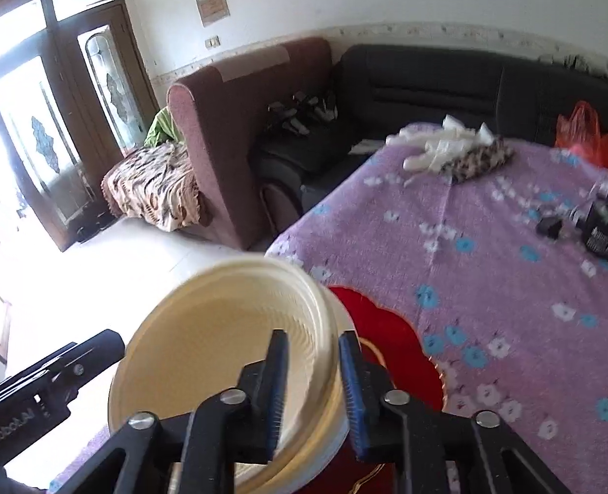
Taking depth into account, the spot at column 526, row 368 and the spot at column 167, row 202 are 6 feet apart.
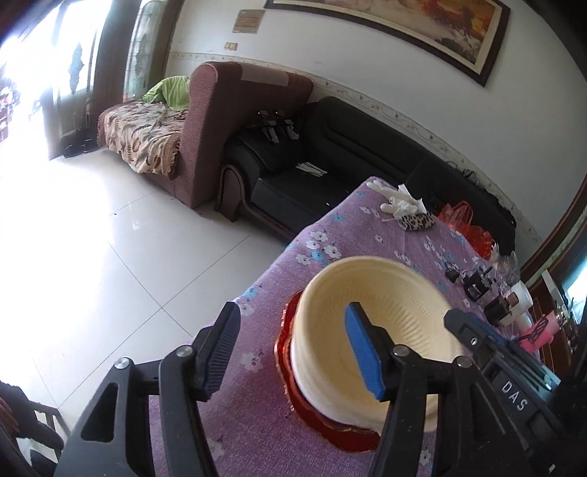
Taking depth into account, the spot at column 248, row 195 and the spot at column 463, row 285 are 4 feet apart.
